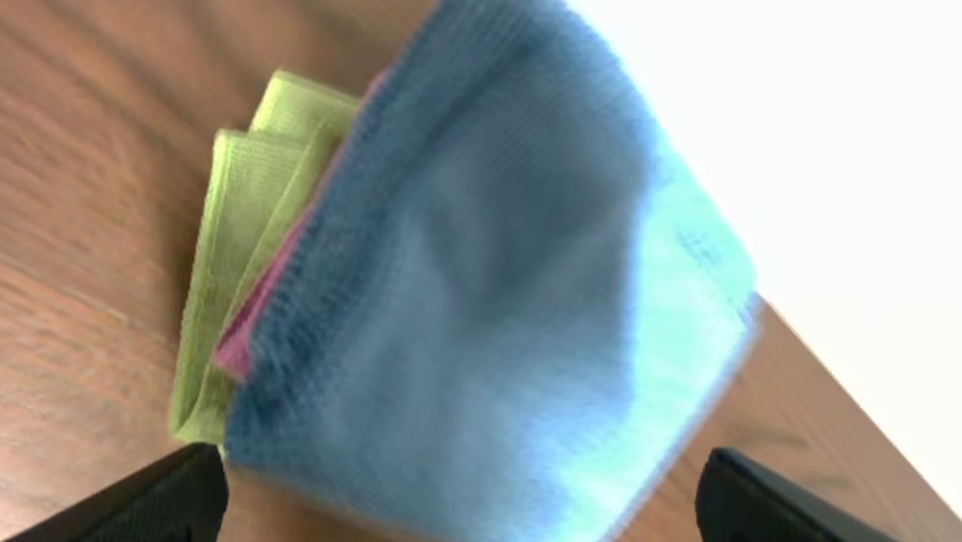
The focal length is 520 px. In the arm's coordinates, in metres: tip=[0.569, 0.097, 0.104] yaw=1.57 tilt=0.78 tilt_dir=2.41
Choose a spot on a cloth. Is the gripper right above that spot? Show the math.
Cloth: pixel (269, 160)
Where the gripper would land: (281, 404)
Gap right in the image ≈ -0.011 m
Gap up in the image ≈ 0.088 m
Image right, in the arm's axes = (cos(yaw), sin(yaw)) = (cos(1.57), sin(1.57)) = (0.001, 1.000)
Image up, in the arm's axes = (-sin(yaw), cos(yaw)) = (-1.000, 0.001)
Move = gap right * image right + gap up * image up = -0.011 * (0.001, 1.000) + 0.088 * (-1.000, 0.001) = (-0.088, -0.011) m
Goal = tip + move = (0.569, 0.097) + (-0.088, -0.011) = (0.481, 0.086) m
Length of the move = sqrt((-0.088)^2 + (-0.011)^2) = 0.089 m
Lined up (within 0.02 m)? 0.089 >= 0.02, so no
